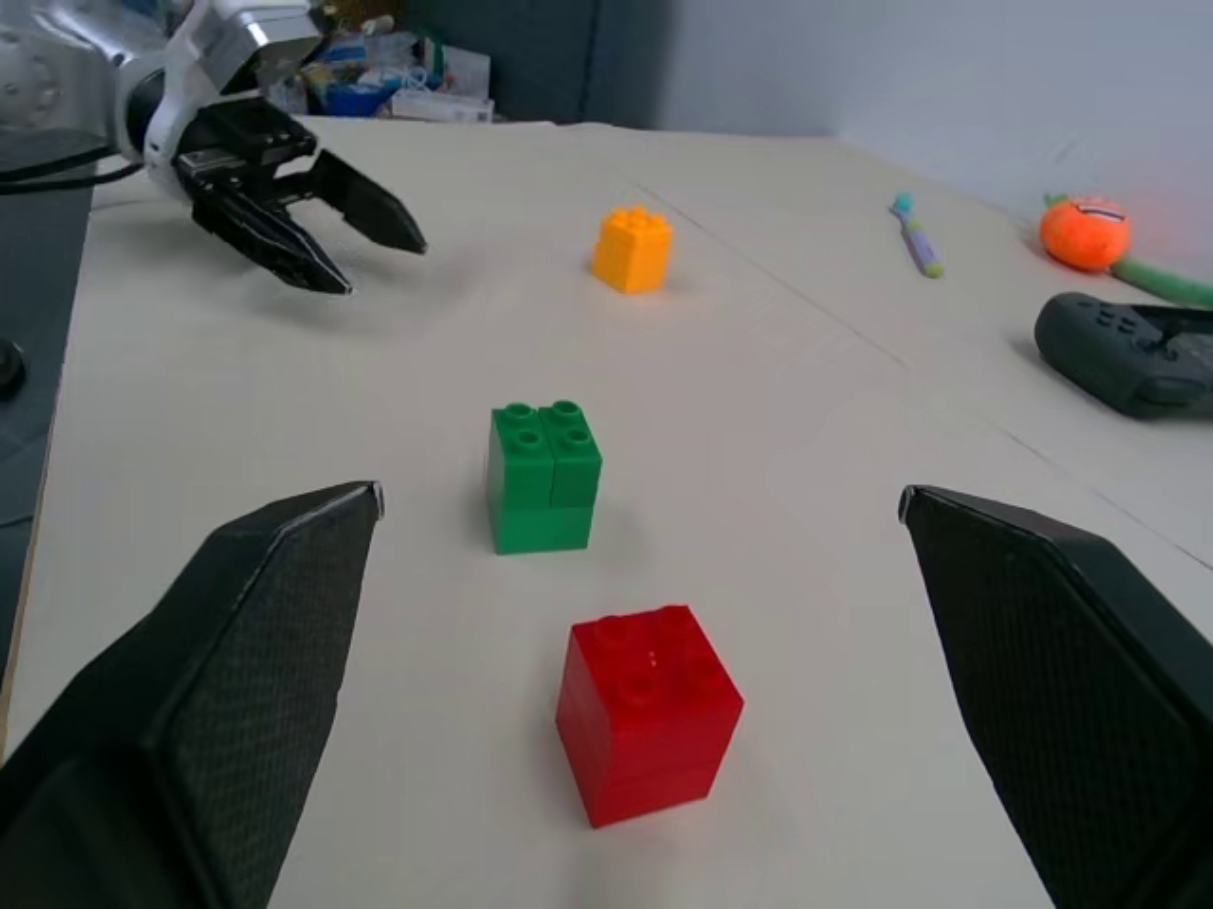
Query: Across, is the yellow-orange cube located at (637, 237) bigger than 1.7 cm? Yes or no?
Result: Yes
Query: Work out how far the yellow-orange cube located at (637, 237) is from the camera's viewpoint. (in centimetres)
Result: 42.8 cm
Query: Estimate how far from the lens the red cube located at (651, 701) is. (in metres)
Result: 0.165 m
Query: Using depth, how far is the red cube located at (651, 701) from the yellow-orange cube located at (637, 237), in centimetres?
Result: 31.7 cm
